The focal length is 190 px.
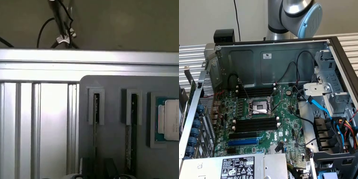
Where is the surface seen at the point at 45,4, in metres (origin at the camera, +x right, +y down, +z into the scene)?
(-0.246, -0.481, 1.048)

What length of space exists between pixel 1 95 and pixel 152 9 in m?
1.117

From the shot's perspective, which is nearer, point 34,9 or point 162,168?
point 162,168

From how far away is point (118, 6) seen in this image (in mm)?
1088

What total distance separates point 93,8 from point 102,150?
1.023 meters

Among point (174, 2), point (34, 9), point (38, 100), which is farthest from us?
point (174, 2)

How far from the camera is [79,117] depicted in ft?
0.655

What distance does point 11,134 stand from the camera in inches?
7.88

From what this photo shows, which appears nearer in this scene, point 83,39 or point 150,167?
point 150,167

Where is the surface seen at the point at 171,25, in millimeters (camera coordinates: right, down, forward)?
(477, -373, 1107)

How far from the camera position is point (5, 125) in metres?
0.200

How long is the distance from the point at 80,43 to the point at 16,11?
39.7cm

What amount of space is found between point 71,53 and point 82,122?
77mm

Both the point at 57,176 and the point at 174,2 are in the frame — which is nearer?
the point at 57,176

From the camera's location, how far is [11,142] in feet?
0.655

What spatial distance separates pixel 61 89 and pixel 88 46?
888 mm

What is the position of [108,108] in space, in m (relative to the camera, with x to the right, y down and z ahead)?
(0.020, 0.020, 0.199)

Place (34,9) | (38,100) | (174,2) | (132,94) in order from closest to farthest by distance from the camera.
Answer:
(132,94), (38,100), (34,9), (174,2)

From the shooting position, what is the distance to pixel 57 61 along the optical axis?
208mm

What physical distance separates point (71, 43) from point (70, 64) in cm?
49.8

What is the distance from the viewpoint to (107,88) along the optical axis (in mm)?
200

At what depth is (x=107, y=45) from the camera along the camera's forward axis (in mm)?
1072

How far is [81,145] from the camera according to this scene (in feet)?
0.648
